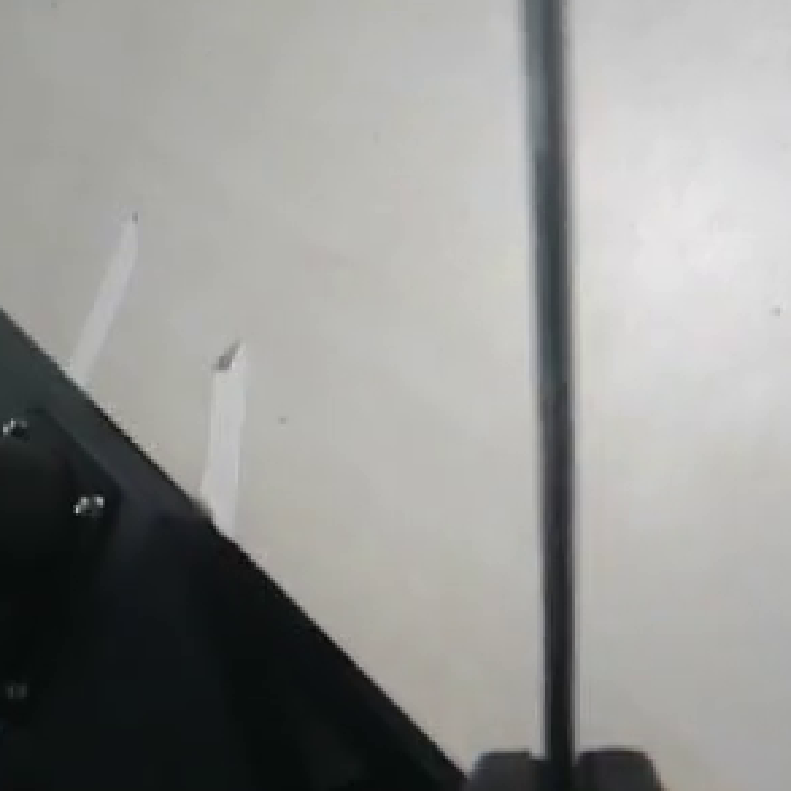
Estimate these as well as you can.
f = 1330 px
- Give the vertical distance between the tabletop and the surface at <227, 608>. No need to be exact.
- 0 in
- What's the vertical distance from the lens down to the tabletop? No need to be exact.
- 9 in
